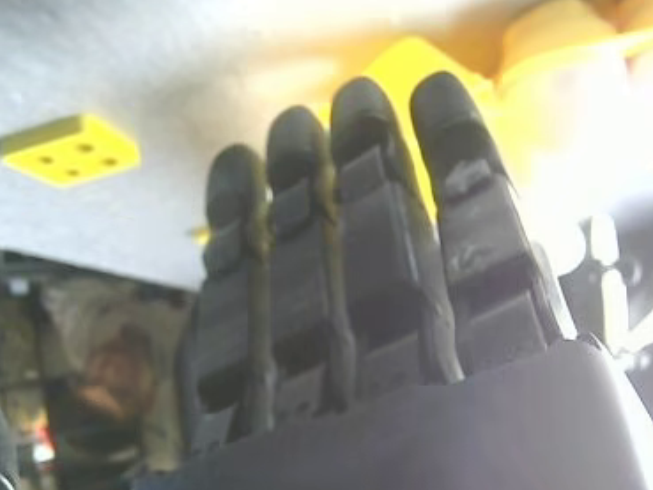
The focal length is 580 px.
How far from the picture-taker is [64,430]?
140.8cm

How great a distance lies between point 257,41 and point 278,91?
0.118 feet

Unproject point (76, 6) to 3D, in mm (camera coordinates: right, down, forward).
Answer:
(-70, -67, 170)

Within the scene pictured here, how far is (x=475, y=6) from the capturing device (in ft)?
0.71

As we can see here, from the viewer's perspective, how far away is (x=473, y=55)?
250 millimetres

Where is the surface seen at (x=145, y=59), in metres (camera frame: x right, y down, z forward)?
(-0.061, -0.062, 0.203)

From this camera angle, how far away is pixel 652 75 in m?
0.22

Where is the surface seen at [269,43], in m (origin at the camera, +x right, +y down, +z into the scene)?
(-0.020, -0.068, 0.210)

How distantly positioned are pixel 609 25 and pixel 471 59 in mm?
51

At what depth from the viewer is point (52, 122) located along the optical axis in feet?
0.74

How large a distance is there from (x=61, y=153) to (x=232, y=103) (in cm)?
7.2

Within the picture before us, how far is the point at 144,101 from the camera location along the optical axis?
22.8cm

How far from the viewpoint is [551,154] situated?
0.749 feet

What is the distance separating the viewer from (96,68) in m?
0.20

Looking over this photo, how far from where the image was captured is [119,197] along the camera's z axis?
1.038ft
